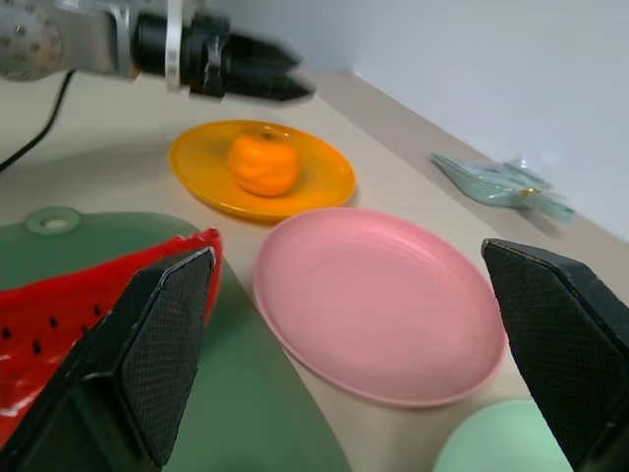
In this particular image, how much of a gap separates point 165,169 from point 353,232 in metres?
0.199

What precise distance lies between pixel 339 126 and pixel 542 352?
1.873 ft

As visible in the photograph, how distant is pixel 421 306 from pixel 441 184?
265 mm

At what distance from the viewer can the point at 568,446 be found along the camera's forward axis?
6.9 centimetres

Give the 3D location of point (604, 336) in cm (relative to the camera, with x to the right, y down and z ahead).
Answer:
(4.7, 1.6, 6.1)

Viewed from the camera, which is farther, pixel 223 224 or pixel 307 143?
pixel 307 143

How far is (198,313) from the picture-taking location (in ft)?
0.292

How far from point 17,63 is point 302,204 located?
0.249 m

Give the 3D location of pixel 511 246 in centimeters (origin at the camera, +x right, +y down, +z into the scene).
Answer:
(4.7, 0.3, 9.2)

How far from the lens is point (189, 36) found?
0.294m

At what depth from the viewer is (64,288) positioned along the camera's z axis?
0.534ft

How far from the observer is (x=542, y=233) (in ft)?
1.579

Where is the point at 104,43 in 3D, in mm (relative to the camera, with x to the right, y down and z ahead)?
(-153, -142, 287)

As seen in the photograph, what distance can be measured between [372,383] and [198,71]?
262 mm

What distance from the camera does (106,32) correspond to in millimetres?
284

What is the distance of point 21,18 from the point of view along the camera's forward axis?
0.252 meters

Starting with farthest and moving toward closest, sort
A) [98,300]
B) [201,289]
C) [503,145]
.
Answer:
[503,145]
[98,300]
[201,289]

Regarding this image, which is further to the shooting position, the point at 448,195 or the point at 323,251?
the point at 448,195

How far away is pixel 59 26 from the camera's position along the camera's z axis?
267mm

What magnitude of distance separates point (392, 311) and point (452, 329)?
0.047 metres

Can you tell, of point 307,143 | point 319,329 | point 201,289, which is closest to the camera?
point 201,289

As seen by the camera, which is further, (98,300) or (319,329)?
(319,329)

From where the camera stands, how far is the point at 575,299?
68 mm
